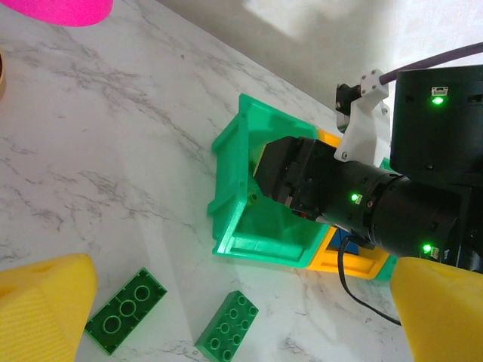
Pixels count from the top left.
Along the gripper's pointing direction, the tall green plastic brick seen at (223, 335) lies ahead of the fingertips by 4 inches.
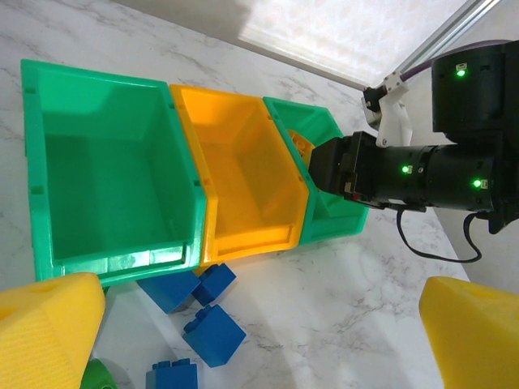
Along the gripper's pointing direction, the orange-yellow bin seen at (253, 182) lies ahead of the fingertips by 11 inches.
